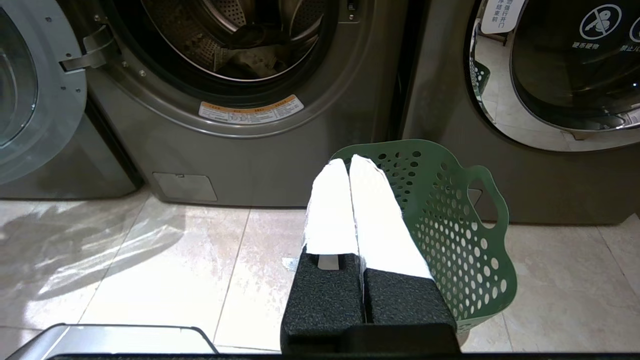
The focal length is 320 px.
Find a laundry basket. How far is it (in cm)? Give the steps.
Position in the image: (461, 246)
Edge pixels: (394, 141), (509, 302)
Apparent size = sqrt((509 - 394)^2 + (302 - 141)^2) = 198 px
True size: about 38.1 cm
Distance from the camera = focal length * true size / apparent size = 320 * 38.1 / 198 = 61.6 cm
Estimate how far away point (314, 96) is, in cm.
72.0
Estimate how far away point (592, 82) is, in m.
0.603
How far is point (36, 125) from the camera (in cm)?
61.5
